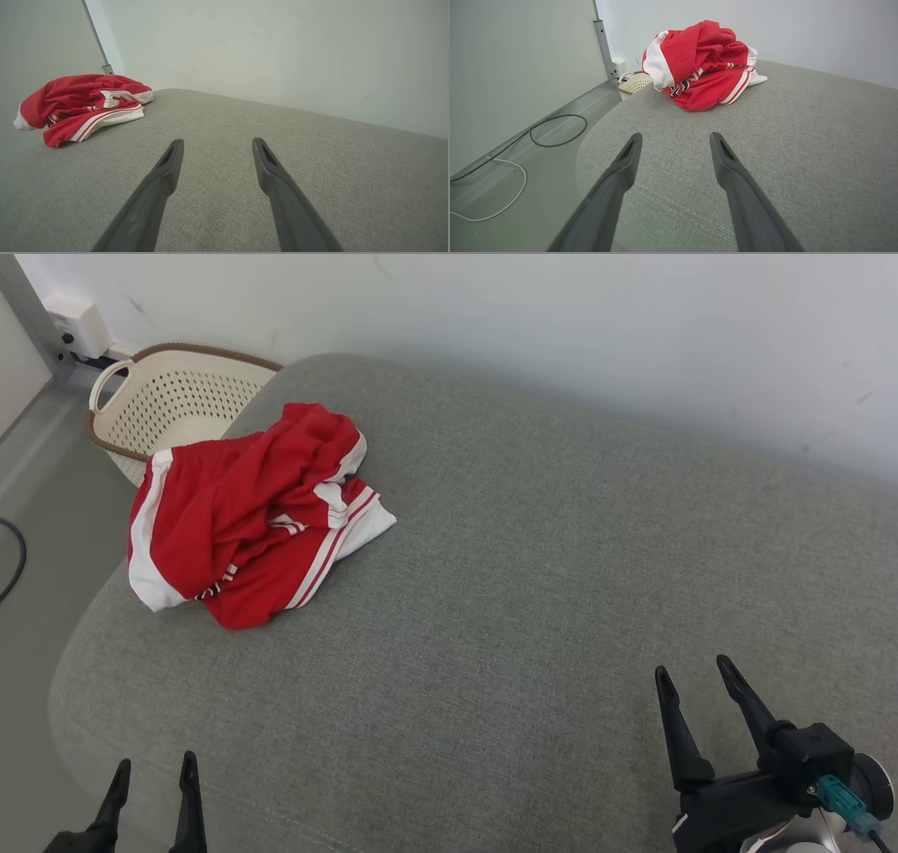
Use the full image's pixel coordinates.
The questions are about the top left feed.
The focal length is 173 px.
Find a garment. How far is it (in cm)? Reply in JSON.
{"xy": [84, 105], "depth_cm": 34.0}
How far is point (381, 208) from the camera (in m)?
0.154
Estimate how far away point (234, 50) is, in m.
0.548
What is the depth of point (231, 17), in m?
0.507
